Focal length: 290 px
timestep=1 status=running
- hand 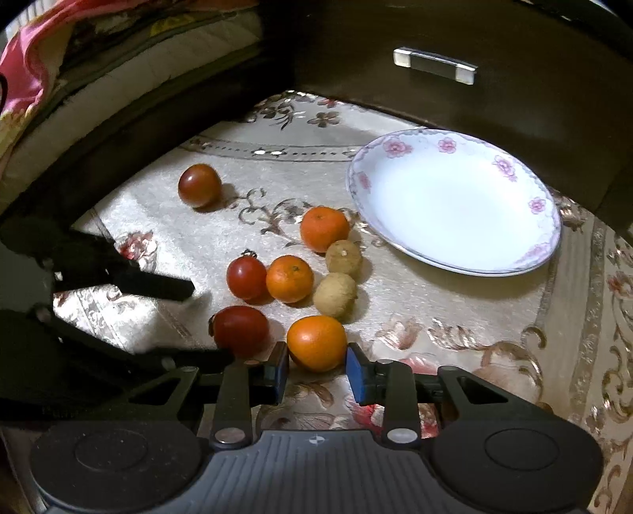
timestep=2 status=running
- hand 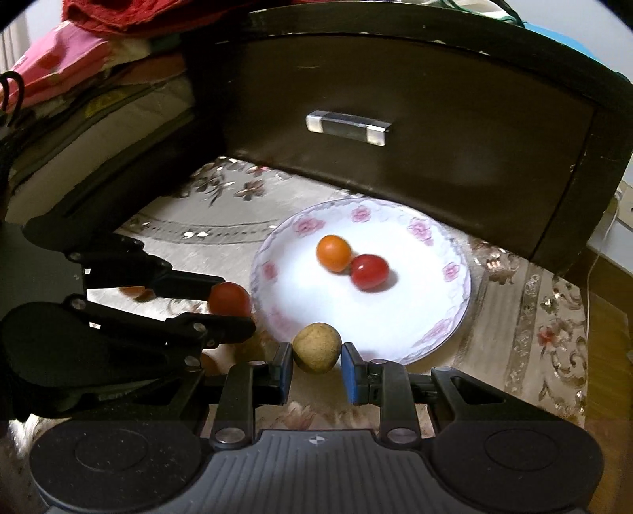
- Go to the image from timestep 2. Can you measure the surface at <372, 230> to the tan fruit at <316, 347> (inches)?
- In the real scene, the surface at <372, 230> and the tan fruit at <316, 347> are separated by 7.0 inches, point to point.
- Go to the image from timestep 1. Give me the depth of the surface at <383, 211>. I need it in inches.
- From where the picture was taken, the surface at <383, 211> is about 8.8 inches away.
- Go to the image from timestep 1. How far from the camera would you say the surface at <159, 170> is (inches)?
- The scene depth at the surface at <159, 170> is 11.9 inches.
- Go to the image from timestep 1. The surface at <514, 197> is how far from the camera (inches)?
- The range from the camera to the surface at <514, 197> is 8.6 inches.
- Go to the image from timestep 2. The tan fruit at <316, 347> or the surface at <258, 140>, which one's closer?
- Weighing the surface at <258, 140> against the tan fruit at <316, 347> for camera distance, the nearer is the tan fruit at <316, 347>.
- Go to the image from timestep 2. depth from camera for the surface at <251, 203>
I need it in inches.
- The estimated depth of the surface at <251, 203> from the camera is 13.9 inches.
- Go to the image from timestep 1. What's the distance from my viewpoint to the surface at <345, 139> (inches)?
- The surface at <345, 139> is at a depth of 12.0 inches.
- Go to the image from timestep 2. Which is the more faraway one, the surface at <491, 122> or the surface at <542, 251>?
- Of the surface at <491, 122> and the surface at <542, 251>, the one with the larger depth is the surface at <542, 251>.
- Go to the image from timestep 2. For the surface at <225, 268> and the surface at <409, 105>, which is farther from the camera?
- Checking the surface at <225, 268> against the surface at <409, 105>, the farther from the camera turns out to be the surface at <225, 268>.
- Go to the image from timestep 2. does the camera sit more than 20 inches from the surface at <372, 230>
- no
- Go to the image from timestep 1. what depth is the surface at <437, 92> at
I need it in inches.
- From where the picture was taken, the surface at <437, 92> is about 10.2 inches away.
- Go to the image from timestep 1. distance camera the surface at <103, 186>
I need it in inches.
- Seen from the camera, the surface at <103, 186> lies at a depth of 11.0 inches.
